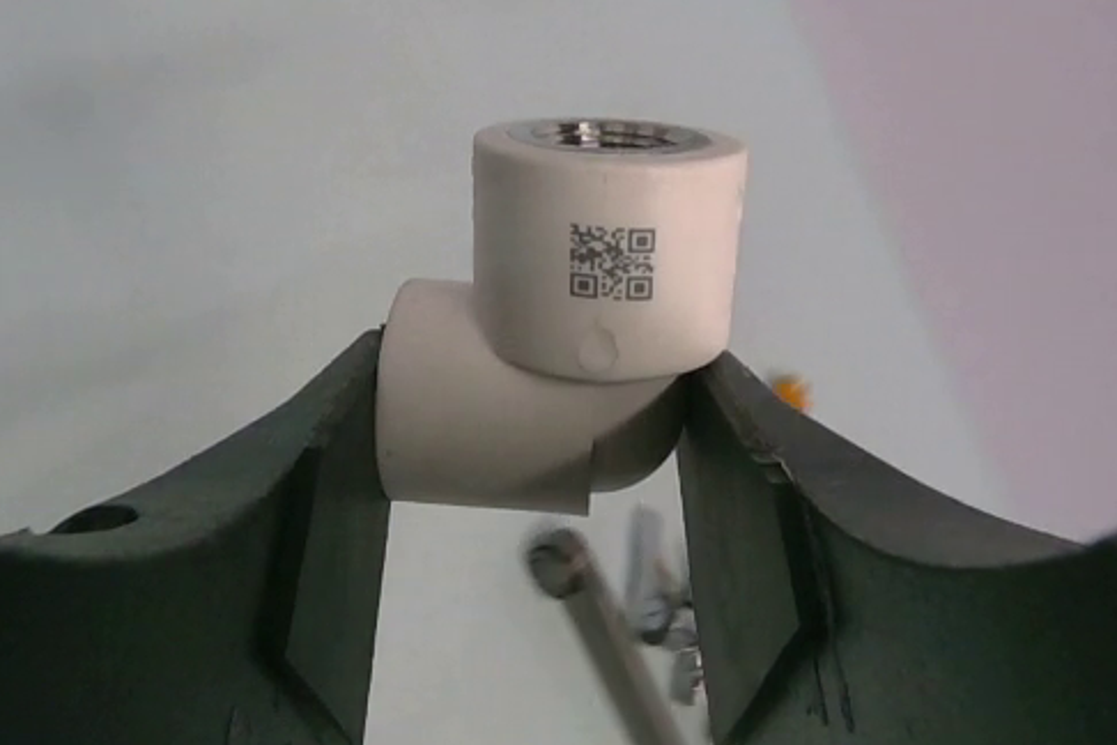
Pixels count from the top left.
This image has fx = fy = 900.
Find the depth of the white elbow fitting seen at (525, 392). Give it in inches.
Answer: Approximately 5 in.
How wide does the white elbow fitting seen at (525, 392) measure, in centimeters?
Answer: Approximately 5 cm.
